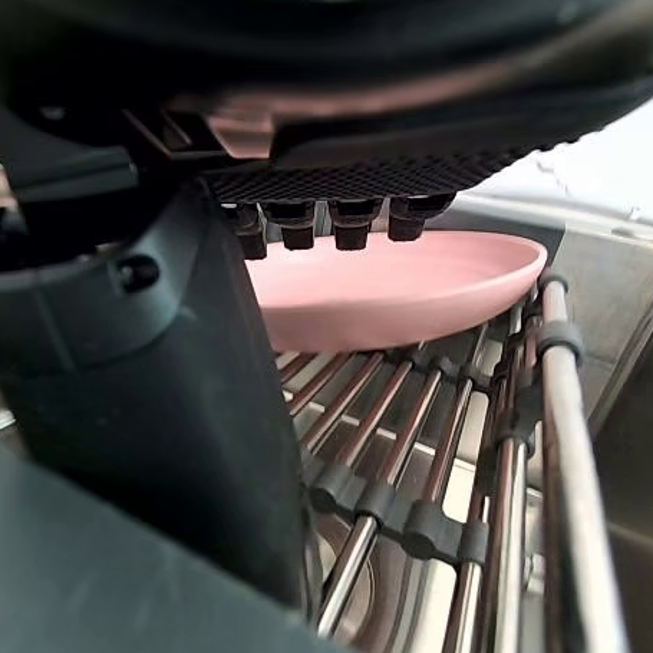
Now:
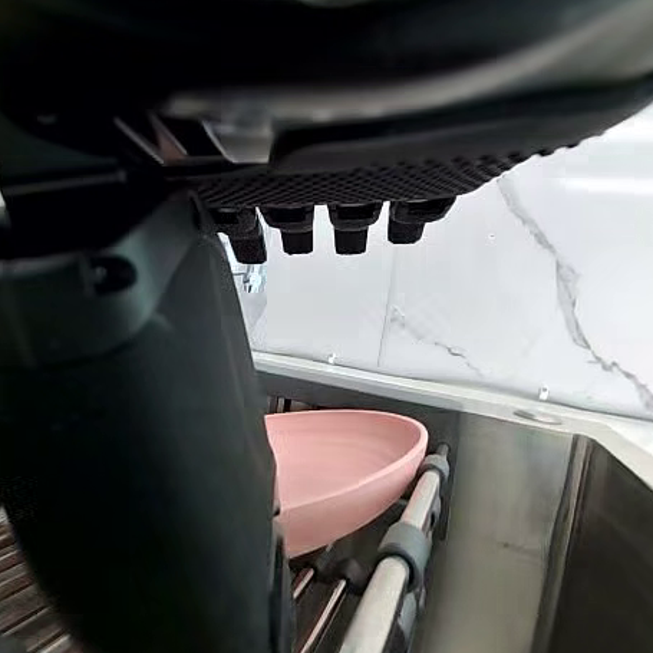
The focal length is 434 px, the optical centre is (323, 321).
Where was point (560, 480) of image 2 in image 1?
[650, 294]
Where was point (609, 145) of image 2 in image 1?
out of view
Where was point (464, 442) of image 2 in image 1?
[556, 258]
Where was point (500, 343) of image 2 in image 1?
[598, 156]
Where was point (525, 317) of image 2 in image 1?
[636, 126]
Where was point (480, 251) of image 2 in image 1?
hidden
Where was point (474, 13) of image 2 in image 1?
on the gripper
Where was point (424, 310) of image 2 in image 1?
hidden
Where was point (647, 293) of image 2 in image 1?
out of view
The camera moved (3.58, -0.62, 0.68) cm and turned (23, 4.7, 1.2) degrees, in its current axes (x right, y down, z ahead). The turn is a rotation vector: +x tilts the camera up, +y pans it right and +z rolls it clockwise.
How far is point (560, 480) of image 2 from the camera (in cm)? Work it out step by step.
Same point in image 1: (650, 294)
Lens distortion: small
Corrected for the turn = (650, 294) rotated by (-23, -4.7, -1.2) degrees = (614, 464)
Shift in x = 614 - 560 = 54 px
Pixels from centre = 614 - 323 = 291 px
Depth = (focal length * move right - pixels from centre * move ahead) / shift = (434 * 3.58 - 291 * 0.68) / 54 = (1553.72 - 197.88) / 54 = 1355.84 / 54 = 25.1 cm
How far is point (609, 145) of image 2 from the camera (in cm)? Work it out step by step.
Same point in image 1: out of view, so can't triangulate
Depth by eye: about 40.1 cm
